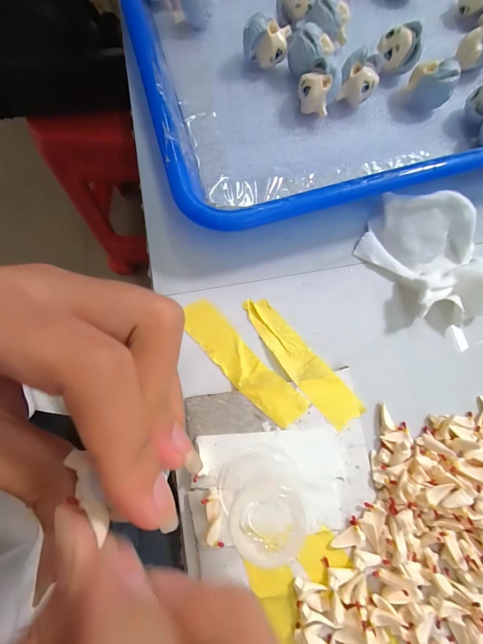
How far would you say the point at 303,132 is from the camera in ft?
0.57

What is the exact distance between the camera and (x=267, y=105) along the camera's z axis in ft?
0.56

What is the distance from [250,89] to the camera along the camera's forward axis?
174 mm

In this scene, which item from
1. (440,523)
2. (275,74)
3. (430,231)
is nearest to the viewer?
(440,523)

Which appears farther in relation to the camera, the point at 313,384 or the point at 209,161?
the point at 209,161

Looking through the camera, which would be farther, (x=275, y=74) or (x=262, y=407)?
(x=275, y=74)

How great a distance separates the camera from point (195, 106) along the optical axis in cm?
17.0

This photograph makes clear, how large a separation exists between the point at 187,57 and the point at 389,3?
166mm

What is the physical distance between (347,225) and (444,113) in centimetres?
11.3

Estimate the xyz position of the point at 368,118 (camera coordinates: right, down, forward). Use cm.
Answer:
(8.5, -13.6, 17.9)

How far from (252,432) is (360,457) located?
5.7 centimetres

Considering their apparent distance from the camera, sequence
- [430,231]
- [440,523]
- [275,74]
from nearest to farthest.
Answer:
[440,523] < [430,231] < [275,74]

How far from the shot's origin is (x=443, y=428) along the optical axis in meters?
0.14

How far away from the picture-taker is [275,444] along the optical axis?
0.431ft

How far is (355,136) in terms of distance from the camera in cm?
17.7

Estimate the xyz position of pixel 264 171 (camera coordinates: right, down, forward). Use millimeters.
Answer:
(14, -92, 164)

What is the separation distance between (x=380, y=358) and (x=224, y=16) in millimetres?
243

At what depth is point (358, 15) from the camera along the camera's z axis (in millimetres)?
203

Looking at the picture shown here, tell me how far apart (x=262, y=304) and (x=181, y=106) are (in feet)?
0.45

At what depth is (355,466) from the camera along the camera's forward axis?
13.6 cm

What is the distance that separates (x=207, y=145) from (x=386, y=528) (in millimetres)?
232

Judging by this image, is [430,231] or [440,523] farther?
[430,231]

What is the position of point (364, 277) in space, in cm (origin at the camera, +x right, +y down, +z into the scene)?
(7.5, -2.7, 16.3)
